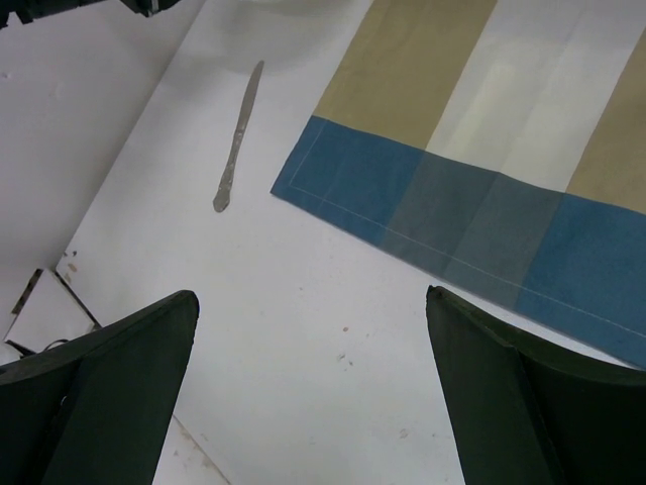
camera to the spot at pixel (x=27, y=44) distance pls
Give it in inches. 21.6
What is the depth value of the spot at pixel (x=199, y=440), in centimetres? 45.4
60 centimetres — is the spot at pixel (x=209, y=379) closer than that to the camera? Yep
